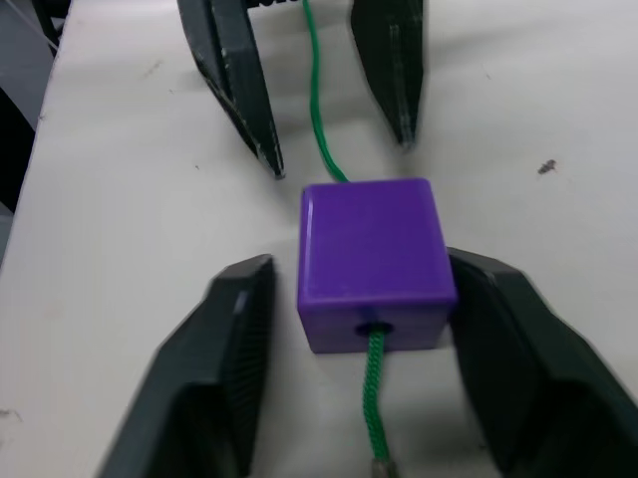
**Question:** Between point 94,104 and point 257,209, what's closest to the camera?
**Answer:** Point 257,209.

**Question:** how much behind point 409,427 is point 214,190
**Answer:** Approx. 1.7 inches.

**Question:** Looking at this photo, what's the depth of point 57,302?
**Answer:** Approx. 4.2 inches.

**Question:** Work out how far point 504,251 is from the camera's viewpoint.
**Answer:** Approx. 4.1 inches.

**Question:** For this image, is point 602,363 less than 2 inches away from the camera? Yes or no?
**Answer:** No.

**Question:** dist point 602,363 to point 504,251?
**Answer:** Approx. 1.7 inches.

